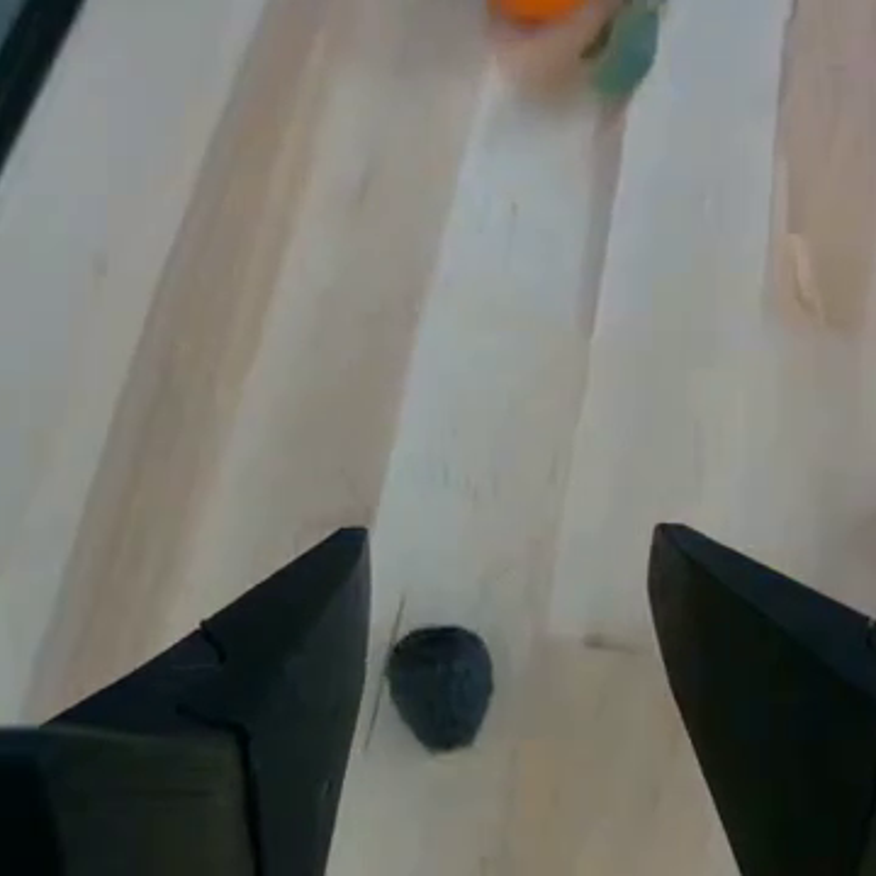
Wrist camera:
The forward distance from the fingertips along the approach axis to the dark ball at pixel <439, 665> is 4.3 cm.
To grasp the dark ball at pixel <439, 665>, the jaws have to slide left.
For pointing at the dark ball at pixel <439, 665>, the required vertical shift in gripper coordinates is down.
